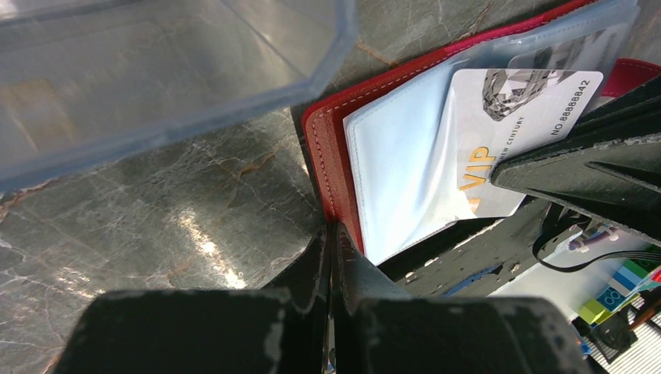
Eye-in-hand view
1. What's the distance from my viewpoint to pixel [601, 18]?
Roughly 13.2 centimetres from the viewpoint.
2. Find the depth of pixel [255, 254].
About 14.0 centimetres.
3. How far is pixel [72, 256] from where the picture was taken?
Depth: 10.3 centimetres.
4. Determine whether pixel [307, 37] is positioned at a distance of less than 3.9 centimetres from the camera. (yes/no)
No.
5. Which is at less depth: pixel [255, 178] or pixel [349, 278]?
That would be pixel [349, 278].
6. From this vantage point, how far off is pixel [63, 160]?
8.6 centimetres, roughly.
